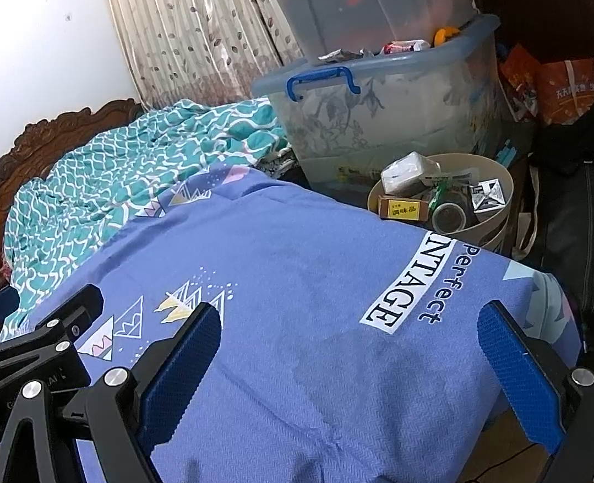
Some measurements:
<question>Tell me the distance from the viewpoint to the white tissue pack located at [409, 167]. (Unit: cm)</question>
<answer>41.5 cm</answer>
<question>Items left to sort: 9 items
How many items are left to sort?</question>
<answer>9 items</answer>
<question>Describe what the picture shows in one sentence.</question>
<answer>Black and blue gripper fingers are in front of a blue printed cloth, with a teal and white patterned cover, a clear plastic storage box and a round container of assorted items behind it.</answer>
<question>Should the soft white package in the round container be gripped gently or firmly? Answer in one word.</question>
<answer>Gently</answer>
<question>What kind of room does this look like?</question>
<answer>A bedroom</answer>
